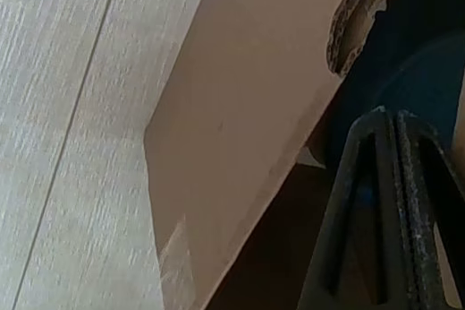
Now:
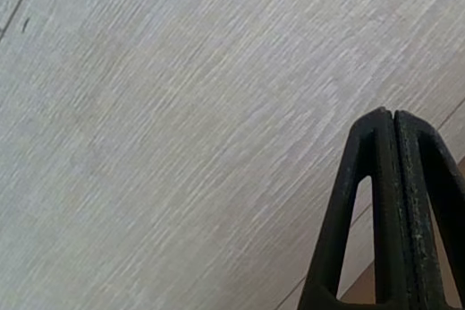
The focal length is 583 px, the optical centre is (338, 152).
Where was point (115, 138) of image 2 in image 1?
out of view
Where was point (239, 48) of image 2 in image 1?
out of view
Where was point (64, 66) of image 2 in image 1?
out of view
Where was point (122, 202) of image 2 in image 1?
out of view
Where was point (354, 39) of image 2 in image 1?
out of view
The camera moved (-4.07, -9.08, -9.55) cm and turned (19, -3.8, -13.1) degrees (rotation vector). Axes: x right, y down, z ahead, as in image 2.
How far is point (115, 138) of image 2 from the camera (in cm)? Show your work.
Match in image 1: out of view, so can't triangulate
Depth ≈ 30.4 cm
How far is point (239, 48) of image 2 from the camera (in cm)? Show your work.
Match in image 1: out of view, so can't triangulate
Depth ≈ 29.2 cm
